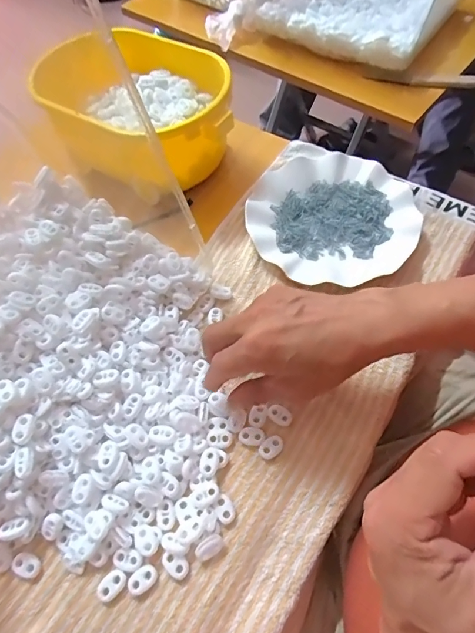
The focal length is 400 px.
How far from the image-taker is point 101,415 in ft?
1.113

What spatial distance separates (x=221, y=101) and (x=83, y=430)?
358 mm

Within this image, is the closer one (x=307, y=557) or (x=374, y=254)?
(x=307, y=557)

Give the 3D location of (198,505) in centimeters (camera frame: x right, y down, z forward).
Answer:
(-3.1, 15.0, 32.0)

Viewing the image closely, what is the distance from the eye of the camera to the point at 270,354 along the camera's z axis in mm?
281

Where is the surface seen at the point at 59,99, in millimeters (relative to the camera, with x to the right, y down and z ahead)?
(-204, -249, 463)

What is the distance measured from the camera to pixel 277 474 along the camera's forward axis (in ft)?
1.102

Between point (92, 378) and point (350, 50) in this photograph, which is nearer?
point (92, 378)

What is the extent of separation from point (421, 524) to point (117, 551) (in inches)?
9.33

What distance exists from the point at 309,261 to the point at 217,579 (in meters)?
0.302

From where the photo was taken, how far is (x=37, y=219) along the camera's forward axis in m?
0.378

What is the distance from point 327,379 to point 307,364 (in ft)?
0.067

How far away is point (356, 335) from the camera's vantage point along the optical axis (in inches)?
11.44

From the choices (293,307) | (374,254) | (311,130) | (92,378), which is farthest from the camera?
(311,130)

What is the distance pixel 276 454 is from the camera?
1.118ft

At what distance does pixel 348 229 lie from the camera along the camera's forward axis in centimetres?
45.0

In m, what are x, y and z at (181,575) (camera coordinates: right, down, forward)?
(-0.042, 0.193, 0.302)

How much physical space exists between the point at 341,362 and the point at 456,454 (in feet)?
0.404

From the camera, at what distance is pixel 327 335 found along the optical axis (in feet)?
0.947

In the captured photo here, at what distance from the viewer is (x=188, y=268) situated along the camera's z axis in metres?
0.404

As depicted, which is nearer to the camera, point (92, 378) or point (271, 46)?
point (92, 378)

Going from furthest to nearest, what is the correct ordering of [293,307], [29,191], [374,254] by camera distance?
[374,254] → [29,191] → [293,307]

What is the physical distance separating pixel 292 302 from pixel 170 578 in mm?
226
